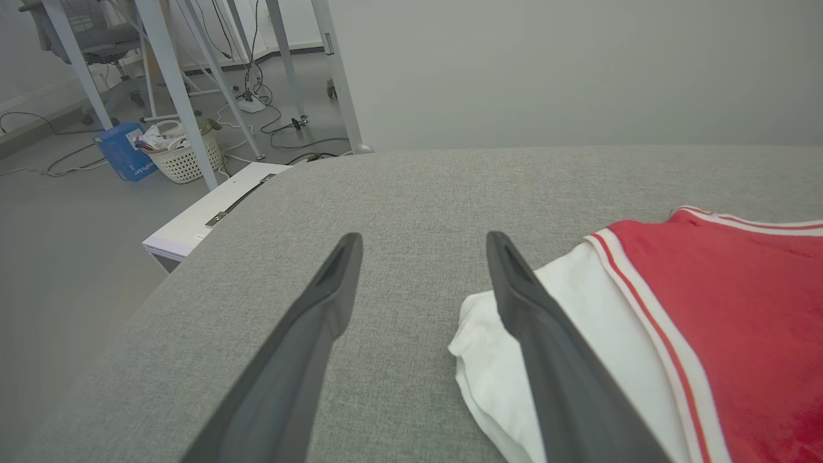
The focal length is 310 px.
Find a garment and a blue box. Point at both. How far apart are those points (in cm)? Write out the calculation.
Garment: at (687, 293), depth ≈ 17.0 cm
Blue box: at (132, 164), depth ≈ 124.6 cm
Gap across the image ≈ 132.7 cm
Depth gap = 124.6 - 17.0 = 107.6 cm
Distance = √(gap across the image² + depth gap²) = √(132.7² + 107.6²) = 170.8 cm
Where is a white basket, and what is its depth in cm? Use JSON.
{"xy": [175, 161], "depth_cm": 112.7}
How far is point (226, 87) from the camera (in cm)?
109.7
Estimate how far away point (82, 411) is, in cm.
18.3
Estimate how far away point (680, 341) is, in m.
0.15
